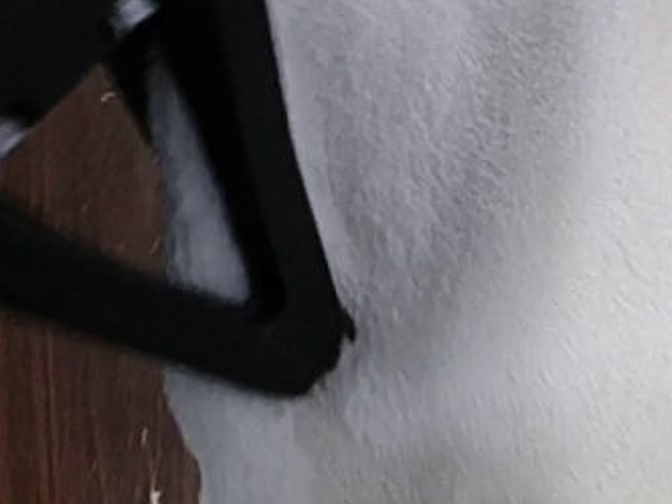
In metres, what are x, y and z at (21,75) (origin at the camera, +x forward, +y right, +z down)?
(0.057, -0.029, -0.016)

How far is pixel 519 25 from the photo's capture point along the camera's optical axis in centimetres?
11.4

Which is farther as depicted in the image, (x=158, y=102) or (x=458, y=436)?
(x=458, y=436)

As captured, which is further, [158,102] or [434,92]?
[434,92]

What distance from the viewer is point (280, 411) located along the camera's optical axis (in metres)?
0.131

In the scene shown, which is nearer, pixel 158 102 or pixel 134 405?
pixel 158 102

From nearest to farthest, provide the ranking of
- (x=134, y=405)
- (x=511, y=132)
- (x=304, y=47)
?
(x=511, y=132)
(x=304, y=47)
(x=134, y=405)

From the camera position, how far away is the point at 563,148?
11.0 centimetres

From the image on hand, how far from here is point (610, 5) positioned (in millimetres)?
106

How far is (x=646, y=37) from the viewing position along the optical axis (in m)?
0.103

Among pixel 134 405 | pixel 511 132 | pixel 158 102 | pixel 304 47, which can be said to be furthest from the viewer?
pixel 134 405

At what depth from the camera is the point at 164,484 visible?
0.152 metres

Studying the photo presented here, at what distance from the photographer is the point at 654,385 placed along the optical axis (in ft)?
0.335

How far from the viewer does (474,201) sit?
0.386ft

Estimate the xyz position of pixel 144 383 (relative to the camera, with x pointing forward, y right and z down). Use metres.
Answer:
(0.156, -0.045, 0.031)

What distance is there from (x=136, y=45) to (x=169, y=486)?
10.5 cm

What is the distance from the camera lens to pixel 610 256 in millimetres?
106

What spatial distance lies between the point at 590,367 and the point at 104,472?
0.395ft

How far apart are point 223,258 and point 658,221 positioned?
0.069 metres

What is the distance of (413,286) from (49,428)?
0.371ft

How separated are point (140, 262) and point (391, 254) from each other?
0.209 feet

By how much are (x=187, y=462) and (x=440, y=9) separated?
0.362 feet

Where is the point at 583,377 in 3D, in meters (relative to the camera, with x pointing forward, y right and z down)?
(0.107, 0.041, 0.021)
